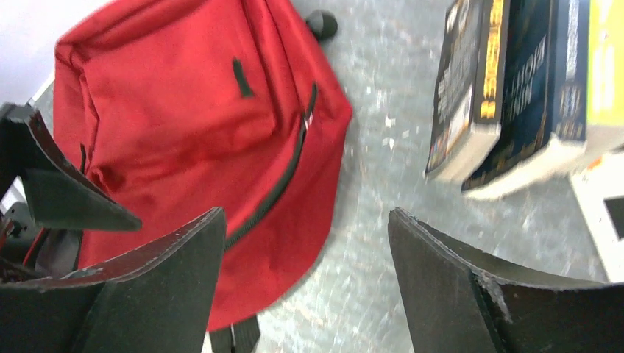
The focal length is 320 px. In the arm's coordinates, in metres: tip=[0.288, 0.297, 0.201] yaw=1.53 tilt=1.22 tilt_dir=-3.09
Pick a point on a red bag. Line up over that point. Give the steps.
Red bag: pixel (202, 108)
Spot straight below the gripper: (353, 250)
Gap right in the picture ≈ -0.147 m
Gap up in the picture ≈ 0.146 m
Picture right, in the arm's axes = (cos(yaw), sin(yaw)) = (cos(1.53), sin(1.53)) = (0.041, 0.999)
Picture up, in the arm's axes = (-sin(yaw), cos(yaw)) = (-0.999, 0.041)
Move = gap right × picture right + gap up × picture up = -0.147 × (0.041, 0.999) + 0.146 × (-0.999, 0.041) = (-0.152, -0.141) m
Goal = tip + move = (0.288, 0.297) + (-0.152, -0.141) = (0.136, 0.156) m
Distance to move = √((-0.152)² + (-0.141)²) = 0.207 m
Lined up already (within 0.02 m)? 0.207 ≥ 0.02, so no
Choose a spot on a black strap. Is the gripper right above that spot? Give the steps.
Black strap: pixel (235, 338)
Spot straight below the gripper: (353, 250)
Gap right in the picture ≈ -0.125 m
Gap up in the picture ≈ -0.085 m
Picture right, in the arm's axes = (cos(yaw), sin(yaw)) = (cos(1.53), sin(1.53)) = (0.041, 0.999)
Picture up, in the arm's axes = (-sin(yaw), cos(yaw)) = (-0.999, 0.041)
Move = gap right × picture right + gap up × picture up = -0.125 × (0.041, 0.999) + (-0.085) × (-0.999, 0.041) = (0.080, -0.128) m
Goal = tip + move = (0.288, 0.297) + (0.080, -0.128) = (0.368, 0.169) m
Distance to move = √(0.080² + (-0.128)²) = 0.151 m
Lined up (within 0.02 m)? 0.151 ≥ 0.02, so no
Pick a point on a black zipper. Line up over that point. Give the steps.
Black zipper: pixel (271, 198)
Spot straight below the gripper: (353, 250)
Gap right in the picture ≈ -0.055 m
Gap up in the picture ≈ 0.035 m
Picture right, in the arm's axes = (cos(yaw), sin(yaw)) = (cos(1.53), sin(1.53)) = (0.041, 0.999)
Picture up, in the arm's axes = (-sin(yaw), cos(yaw)) = (-0.999, 0.041)
Move = gap right × picture right + gap up × picture up = -0.055 × (0.041, 0.999) + 0.035 × (-0.999, 0.041) = (-0.037, -0.054) m
Goal = tip + move = (0.288, 0.297) + (-0.037, -0.054) = (0.251, 0.243) m
Distance to move = √((-0.037)² + (-0.054)²) = 0.065 m
Lined up already (within 0.02 m)? 0.065 ≥ 0.02, so no
